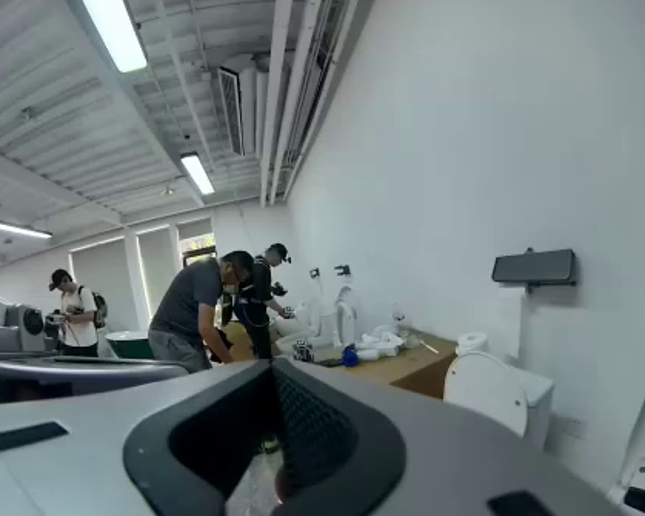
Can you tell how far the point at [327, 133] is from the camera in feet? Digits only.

6.6

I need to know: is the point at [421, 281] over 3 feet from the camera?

yes

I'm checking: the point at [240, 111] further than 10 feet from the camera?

no

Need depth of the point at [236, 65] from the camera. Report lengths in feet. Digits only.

4.4

